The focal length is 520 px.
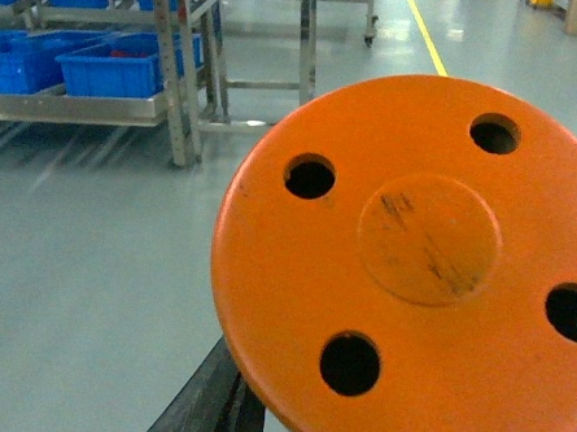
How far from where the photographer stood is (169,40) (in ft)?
6.50

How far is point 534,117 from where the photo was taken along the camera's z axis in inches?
2.83

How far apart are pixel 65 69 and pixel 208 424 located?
7.139 ft

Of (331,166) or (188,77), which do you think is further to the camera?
(188,77)

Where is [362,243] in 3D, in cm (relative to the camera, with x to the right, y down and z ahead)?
(1.1, 0.4, 7.5)

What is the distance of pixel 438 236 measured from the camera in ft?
0.24

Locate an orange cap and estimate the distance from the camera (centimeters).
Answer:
(428, 279), 7.4 centimeters

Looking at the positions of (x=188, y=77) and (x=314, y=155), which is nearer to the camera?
(x=314, y=155)

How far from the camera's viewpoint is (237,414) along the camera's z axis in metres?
0.07

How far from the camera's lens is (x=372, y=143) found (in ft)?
0.24

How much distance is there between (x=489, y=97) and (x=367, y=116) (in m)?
0.02

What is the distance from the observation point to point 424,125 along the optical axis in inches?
2.85

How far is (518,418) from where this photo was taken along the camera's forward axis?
0.226 ft

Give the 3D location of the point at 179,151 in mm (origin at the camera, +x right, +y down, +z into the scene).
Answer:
(-462, -277, 2246)

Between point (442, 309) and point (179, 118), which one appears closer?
point (442, 309)

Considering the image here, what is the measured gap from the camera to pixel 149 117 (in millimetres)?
2021
